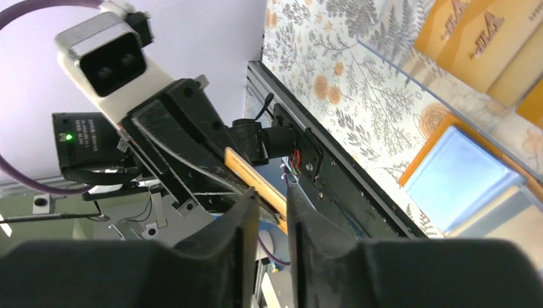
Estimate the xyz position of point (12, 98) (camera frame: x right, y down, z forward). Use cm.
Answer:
(-57.2, -12.8, 60.0)

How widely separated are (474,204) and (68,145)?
362 millimetres

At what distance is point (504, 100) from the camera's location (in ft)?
0.692

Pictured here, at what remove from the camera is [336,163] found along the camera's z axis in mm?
447

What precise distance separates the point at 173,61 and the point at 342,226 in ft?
2.294

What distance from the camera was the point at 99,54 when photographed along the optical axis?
0.549 feet

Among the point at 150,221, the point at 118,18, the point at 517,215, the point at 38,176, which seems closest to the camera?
the point at 118,18

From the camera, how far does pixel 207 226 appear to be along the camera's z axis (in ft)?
0.305

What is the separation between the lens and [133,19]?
0.600ft

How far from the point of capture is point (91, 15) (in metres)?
0.563

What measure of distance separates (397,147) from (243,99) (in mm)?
575

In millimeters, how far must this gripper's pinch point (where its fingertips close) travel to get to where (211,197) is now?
97

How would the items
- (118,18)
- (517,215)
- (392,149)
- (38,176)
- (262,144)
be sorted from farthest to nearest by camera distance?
(38,176) > (262,144) > (392,149) > (517,215) > (118,18)

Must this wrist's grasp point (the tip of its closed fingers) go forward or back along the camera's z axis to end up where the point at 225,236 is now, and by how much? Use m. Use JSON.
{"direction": "back", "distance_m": 0.066}

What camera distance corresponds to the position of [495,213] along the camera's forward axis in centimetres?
22.7

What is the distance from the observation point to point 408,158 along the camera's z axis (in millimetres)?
316

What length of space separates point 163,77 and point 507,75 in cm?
25.9

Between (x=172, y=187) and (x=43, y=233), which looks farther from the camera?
(x=43, y=233)

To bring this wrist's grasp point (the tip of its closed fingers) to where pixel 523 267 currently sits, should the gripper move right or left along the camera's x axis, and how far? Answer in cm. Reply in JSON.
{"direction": "right", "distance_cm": 3.0}

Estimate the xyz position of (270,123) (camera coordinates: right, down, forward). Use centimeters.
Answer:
(-0.9, -8.0, 65.9)

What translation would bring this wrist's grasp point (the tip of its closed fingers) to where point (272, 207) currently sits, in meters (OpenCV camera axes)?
(0.000, 0.016, 0.037)

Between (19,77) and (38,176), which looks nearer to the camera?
(19,77)

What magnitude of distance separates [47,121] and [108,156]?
568mm

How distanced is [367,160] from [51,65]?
67.3cm

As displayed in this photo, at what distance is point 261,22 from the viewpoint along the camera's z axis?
2.292 ft

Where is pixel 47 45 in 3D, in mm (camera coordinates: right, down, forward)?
(-467, -230, 565)

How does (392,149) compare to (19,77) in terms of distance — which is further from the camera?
(19,77)
